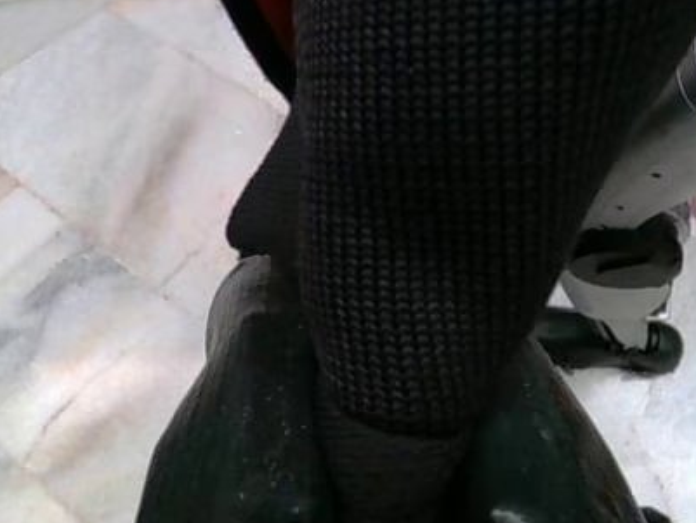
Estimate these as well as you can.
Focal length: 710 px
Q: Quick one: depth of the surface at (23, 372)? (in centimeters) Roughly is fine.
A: 88 centimeters
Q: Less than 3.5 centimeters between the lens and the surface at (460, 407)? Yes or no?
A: no
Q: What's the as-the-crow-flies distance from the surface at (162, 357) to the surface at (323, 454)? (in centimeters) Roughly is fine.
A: 85 centimeters
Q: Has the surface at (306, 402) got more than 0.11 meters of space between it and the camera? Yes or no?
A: no
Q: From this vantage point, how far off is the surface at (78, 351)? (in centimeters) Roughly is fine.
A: 89 centimeters
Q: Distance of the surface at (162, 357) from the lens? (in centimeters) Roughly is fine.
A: 87 centimeters
